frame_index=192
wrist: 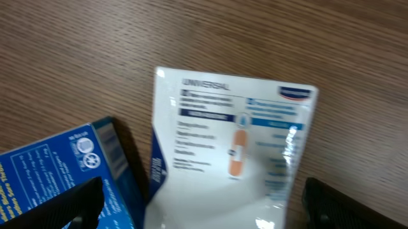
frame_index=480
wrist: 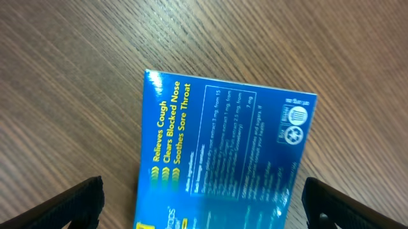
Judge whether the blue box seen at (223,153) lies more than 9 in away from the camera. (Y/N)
N
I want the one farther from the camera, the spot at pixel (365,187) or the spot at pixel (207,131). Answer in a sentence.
That's the spot at pixel (365,187).
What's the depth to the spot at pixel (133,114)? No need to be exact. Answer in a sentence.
It's about 5 in away.
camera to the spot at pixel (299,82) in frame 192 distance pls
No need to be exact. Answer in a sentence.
The spot at pixel (299,82) in frame 192 sits about 5 in away.
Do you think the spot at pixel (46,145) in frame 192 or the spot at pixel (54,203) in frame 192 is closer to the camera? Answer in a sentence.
The spot at pixel (54,203) in frame 192 is in front.
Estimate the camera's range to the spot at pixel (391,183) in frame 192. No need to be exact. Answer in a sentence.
It's 6 in away.
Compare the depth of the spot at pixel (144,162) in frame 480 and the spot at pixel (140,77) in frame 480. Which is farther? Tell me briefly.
The spot at pixel (140,77) in frame 480.
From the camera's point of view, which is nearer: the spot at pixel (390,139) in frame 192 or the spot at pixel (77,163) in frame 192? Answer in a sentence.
Pretty sure it's the spot at pixel (77,163) in frame 192.
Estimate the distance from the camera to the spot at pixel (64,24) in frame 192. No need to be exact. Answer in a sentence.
I'd estimate 5 in.
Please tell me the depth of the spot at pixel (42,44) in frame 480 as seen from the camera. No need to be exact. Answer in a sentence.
The camera is 5 in from the spot at pixel (42,44) in frame 480.
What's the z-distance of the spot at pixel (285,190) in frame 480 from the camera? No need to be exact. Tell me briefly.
4 in, roughly.
